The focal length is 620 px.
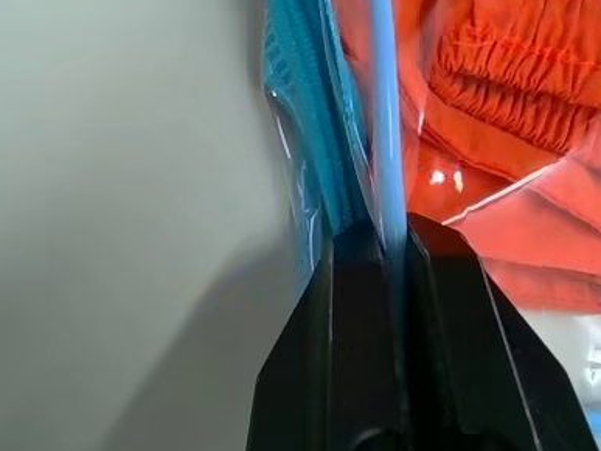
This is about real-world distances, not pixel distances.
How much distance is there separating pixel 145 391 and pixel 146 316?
0.44 inches

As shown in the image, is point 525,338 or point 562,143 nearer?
point 525,338

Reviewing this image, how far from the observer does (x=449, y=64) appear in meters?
0.103

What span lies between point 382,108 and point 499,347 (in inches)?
1.43

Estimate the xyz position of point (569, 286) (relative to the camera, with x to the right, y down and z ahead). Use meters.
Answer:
(0.051, 0.012, 0.114)

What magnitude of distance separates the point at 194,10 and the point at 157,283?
2.04 inches

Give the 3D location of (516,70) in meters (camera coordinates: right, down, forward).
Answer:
(0.037, -0.027, 0.102)

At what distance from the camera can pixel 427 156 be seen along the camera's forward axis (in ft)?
0.348

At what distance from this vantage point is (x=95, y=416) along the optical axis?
94 mm

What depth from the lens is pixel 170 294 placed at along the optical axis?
0.331 ft

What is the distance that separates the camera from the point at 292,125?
11.4 cm

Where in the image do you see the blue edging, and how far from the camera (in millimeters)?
(375, 45), 86 millimeters

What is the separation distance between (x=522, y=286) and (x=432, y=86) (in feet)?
0.134

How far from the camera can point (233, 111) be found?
0.112m

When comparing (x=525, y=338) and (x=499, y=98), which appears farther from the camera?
(x=499, y=98)

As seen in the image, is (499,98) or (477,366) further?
(499,98)

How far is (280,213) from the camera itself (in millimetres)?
110

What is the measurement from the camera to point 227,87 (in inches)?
4.44
